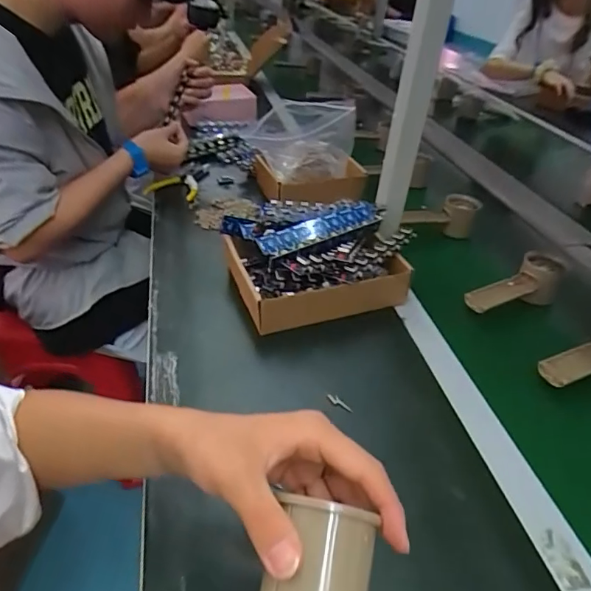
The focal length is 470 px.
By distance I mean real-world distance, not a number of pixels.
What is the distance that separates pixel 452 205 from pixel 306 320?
0.36 m

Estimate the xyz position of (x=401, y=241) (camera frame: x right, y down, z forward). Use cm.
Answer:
(13.8, -7.1, 61.8)

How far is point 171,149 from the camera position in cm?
81.1

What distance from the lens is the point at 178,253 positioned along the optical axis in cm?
70.6

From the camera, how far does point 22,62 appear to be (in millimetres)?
642

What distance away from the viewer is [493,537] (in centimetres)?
37.4

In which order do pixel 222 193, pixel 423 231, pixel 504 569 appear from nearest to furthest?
pixel 504 569
pixel 423 231
pixel 222 193

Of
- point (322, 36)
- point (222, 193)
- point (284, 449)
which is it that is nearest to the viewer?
point (284, 449)

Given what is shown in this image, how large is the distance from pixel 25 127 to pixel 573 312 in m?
0.77

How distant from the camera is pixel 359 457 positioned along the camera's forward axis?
244 mm

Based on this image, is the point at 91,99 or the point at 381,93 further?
the point at 381,93

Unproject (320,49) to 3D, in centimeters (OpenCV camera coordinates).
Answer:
(11.3, -108.8, 210.0)

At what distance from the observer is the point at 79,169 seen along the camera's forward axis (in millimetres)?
749

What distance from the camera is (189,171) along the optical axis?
92.6 centimetres

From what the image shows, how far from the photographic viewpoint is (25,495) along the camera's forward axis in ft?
1.11

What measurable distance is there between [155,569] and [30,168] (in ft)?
1.81

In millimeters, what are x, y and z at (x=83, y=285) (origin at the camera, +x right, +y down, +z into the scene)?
(-375, -18, 839)

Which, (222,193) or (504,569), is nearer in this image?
(504,569)

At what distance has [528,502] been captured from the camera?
408 mm

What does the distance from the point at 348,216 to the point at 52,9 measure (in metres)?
0.56

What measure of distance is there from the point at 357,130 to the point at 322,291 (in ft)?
2.10

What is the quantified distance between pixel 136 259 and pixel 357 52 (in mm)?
1605

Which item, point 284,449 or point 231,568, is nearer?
point 284,449
